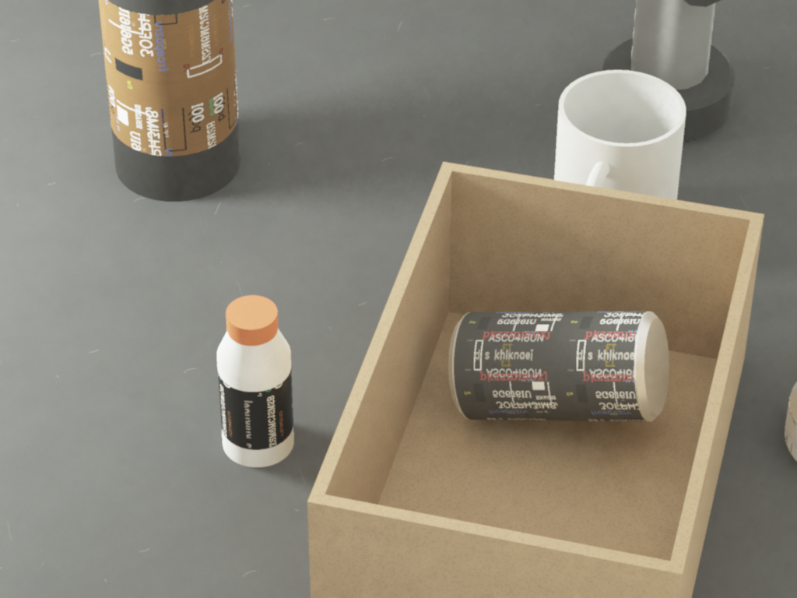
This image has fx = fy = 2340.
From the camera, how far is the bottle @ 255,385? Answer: 1.38 m
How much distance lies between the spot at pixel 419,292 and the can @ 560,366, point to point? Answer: 0.10 m
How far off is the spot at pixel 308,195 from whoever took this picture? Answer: 1.62 m
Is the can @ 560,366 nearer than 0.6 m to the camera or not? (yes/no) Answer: no
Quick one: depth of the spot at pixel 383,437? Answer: 1.38 m
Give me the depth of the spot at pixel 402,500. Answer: 1.40 m
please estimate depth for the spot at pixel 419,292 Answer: 1.41 m
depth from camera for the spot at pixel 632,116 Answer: 1.58 m
